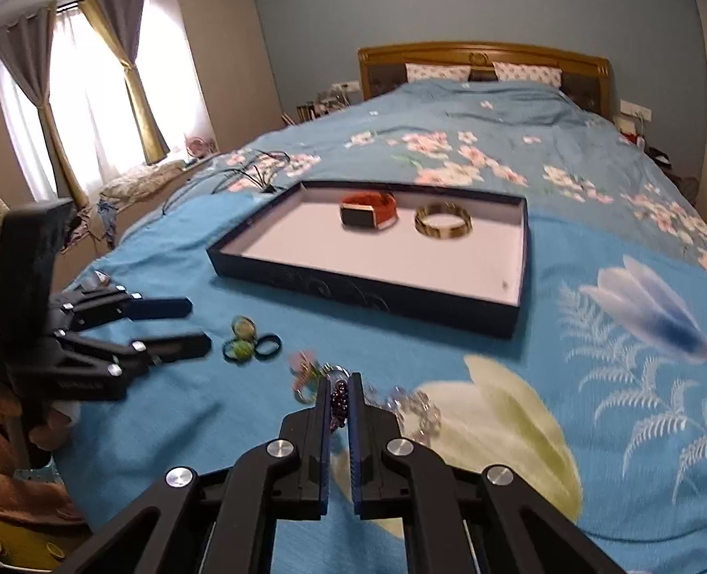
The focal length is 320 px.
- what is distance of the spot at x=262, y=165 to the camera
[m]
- 1.041 meters
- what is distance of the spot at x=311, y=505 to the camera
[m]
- 0.061 meters
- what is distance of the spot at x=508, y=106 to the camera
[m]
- 1.362 meters
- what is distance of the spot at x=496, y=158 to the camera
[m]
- 0.760 meters
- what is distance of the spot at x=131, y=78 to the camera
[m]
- 1.661 meters
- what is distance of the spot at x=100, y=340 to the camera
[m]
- 0.147 meters
